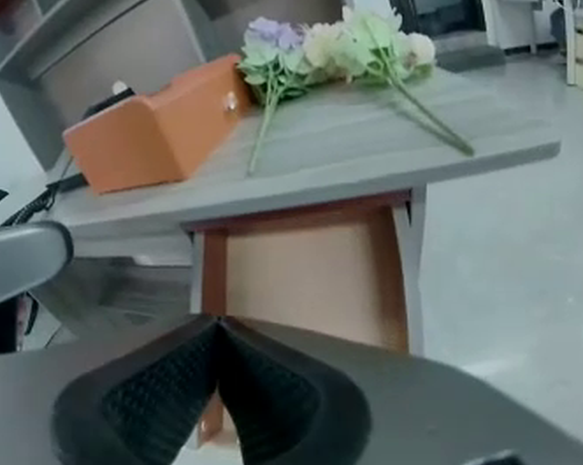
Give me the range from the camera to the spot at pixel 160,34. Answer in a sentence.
The distance between the lens and the spot at pixel 160,34 is 420 millimetres.
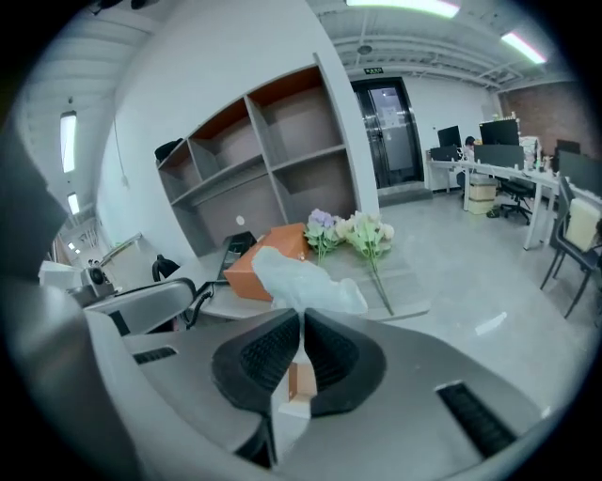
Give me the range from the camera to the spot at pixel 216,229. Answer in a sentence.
The distance between the lens and the spot at pixel 216,229 is 751 millimetres.
